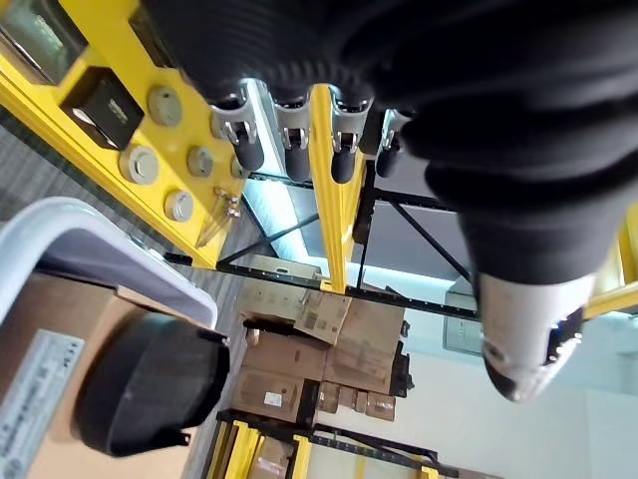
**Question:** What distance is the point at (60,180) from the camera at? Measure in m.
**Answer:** 0.739 m.

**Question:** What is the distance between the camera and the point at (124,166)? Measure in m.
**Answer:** 0.655 m.

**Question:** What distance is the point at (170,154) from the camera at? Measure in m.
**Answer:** 0.795 m.

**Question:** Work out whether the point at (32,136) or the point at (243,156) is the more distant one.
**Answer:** The point at (32,136).

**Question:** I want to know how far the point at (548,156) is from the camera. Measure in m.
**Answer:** 0.063 m.

